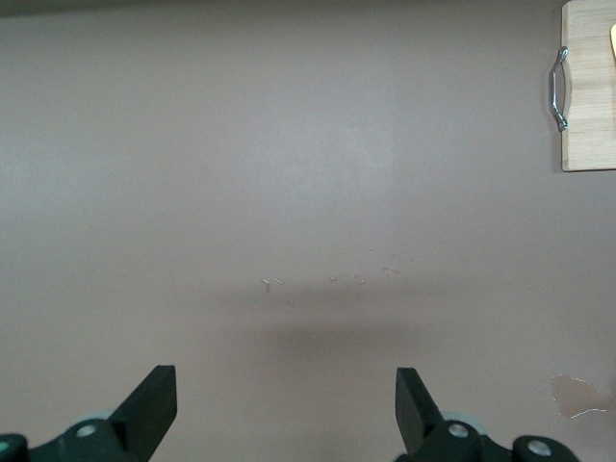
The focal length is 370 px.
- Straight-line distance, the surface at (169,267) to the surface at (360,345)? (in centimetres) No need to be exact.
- 33 cm
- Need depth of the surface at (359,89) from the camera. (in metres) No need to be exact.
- 0.56 m
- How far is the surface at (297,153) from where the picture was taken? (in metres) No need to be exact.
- 0.58 m
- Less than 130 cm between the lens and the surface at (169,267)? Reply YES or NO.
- YES
